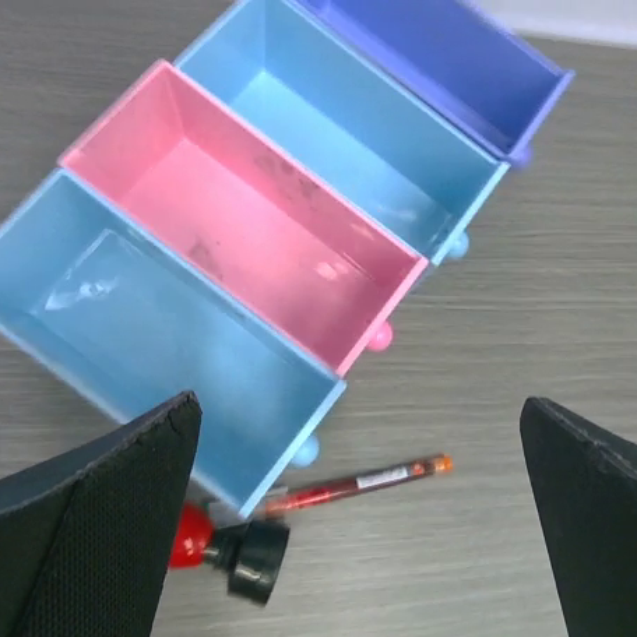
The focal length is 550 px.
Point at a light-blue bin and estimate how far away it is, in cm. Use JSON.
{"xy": [67, 280], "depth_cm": 31.1}
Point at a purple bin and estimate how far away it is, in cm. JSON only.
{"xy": [463, 63], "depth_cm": 35.3}
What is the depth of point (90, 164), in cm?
27.5
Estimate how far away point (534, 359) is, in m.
0.360
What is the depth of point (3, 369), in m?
0.297
